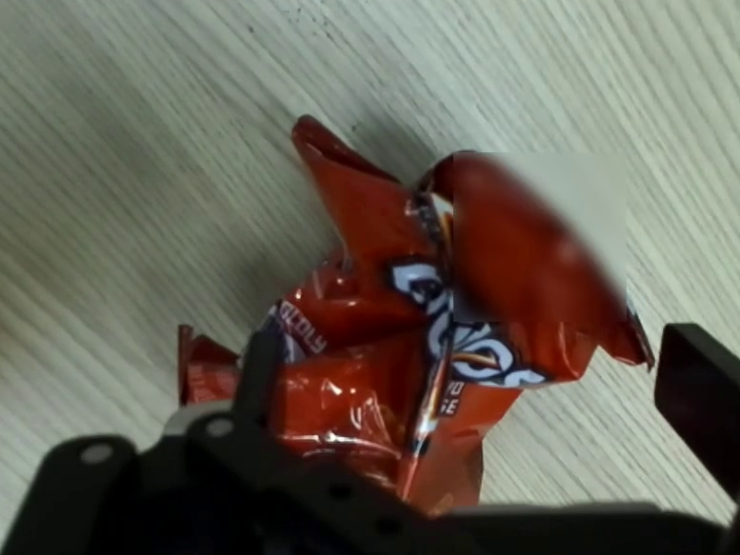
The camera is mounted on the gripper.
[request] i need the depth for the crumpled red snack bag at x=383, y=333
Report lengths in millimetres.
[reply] 180 mm
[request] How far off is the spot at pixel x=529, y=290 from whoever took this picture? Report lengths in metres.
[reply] 0.174 m
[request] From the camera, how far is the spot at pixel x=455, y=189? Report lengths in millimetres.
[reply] 177 mm
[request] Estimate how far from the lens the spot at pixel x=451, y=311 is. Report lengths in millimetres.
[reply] 174 mm
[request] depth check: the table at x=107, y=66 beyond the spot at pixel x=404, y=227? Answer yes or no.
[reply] yes
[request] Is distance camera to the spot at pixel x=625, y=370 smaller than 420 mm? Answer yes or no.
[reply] yes
